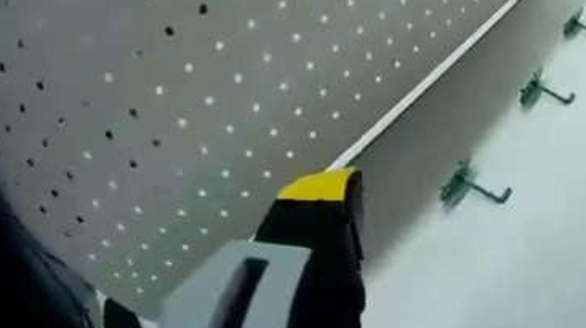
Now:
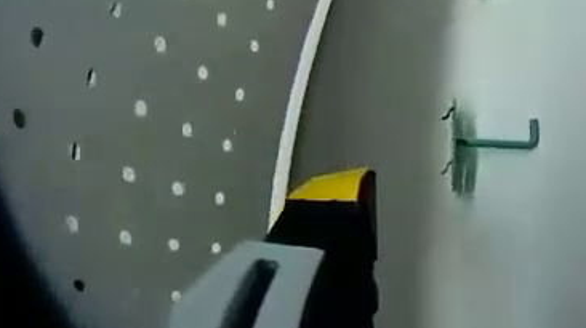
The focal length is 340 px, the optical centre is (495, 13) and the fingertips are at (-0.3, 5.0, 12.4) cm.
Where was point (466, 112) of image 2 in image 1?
[475, 169]
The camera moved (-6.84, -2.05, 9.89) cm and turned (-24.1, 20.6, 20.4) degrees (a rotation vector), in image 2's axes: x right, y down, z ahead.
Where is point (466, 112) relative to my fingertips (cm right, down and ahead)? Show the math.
Same point in image 1: (475, 169)
Lens distortion: too large to triangulate
Depth ≈ 16.6 cm
Right of the camera ≈ -1.4 cm
Down from the camera ≈ 5.0 cm
From the fingertips = (right, down, depth) - fingertips = (-1.4, 5.0, 16.6) - (-0.3, 5.0, 12.4) = (-1.1, 0.0, 4.2) cm
Between the fingers? no
